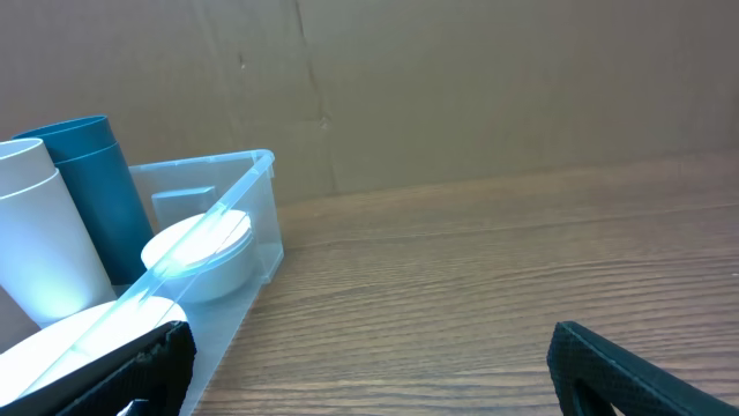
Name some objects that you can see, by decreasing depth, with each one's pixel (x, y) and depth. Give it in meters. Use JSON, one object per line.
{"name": "clear plastic bin", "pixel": [171, 192], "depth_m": 0.492}
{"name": "teal blue cup", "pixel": [87, 155], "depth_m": 0.406}
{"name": "white cup", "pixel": [50, 265], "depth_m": 0.359}

